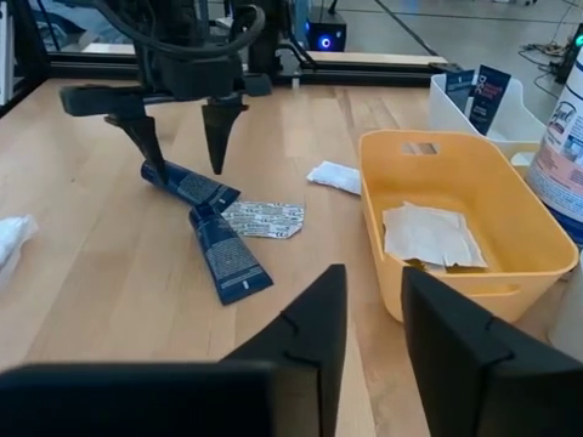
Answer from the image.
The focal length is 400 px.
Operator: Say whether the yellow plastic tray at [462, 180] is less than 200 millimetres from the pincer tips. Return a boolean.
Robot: false
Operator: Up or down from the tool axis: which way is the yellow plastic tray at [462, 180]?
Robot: down
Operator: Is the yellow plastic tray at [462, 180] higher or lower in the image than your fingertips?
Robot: higher
